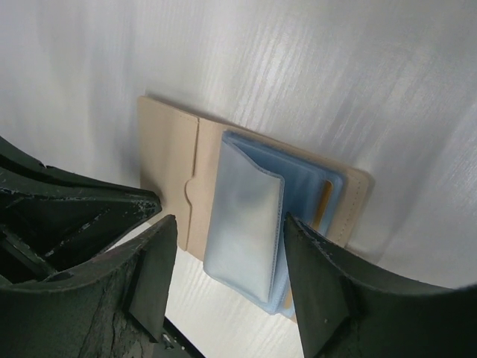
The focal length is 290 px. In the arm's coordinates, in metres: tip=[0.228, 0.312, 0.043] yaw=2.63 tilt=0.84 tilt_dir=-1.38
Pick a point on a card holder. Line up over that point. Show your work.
Card holder: pixel (264, 183)
Where the gripper would land: (251, 210)
Offset right in the image ≈ 0.008 m
Offset up in the image ≈ 0.017 m
Image right, in the arm's axes = (cos(yaw), sin(yaw)) = (cos(2.63), sin(2.63)) = (-0.872, 0.490)
Image up, in the arm's axes = (-sin(yaw), cos(yaw)) = (-0.490, -0.872)
Move = offset right × image right + offset up × image up = 0.008 × (-0.872, 0.490) + 0.017 × (-0.490, -0.872) = (-0.015, -0.011) m
New position = tip + move = (0.228, 0.312) + (-0.015, -0.011) = (0.213, 0.301) m
Distance to move = √((-0.015)² + (-0.011)²) = 0.019 m
Lined up already (within 0.02 m)? 0.019 < 0.02, so yes
